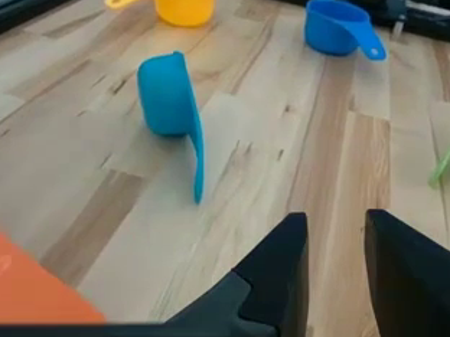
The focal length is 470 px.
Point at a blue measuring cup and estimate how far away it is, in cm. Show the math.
Location: (338, 22)
Opposite edges: (305, 23), (374, 31)
Apparent size = √((374 − 305)² + (31 − 23)²) = 69 px
Physical size ≈ 8.7 cm
Distance from the camera = focal length × physical size / apparent size = 470 × 8.7 / 69 = 59.3 cm
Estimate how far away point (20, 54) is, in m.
0.445
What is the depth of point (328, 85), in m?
0.517
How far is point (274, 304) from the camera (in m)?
0.063
